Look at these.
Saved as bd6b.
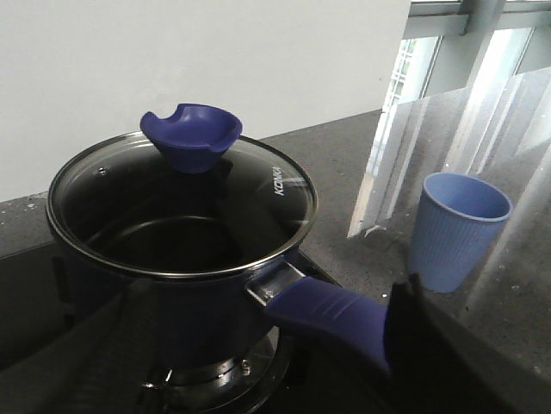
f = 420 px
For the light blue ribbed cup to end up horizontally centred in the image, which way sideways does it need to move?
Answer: left
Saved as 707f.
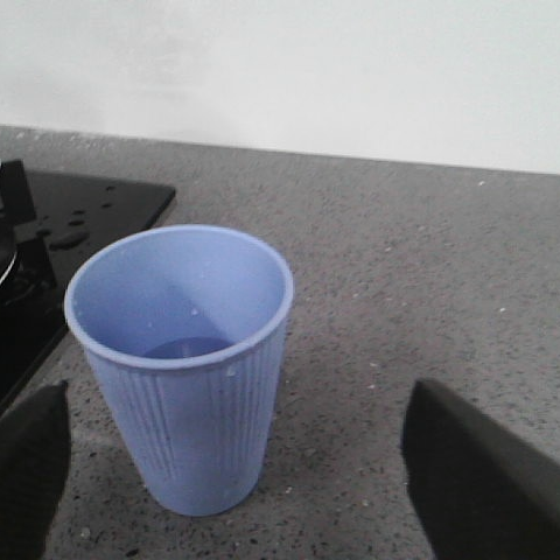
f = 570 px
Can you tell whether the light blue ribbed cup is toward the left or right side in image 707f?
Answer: left
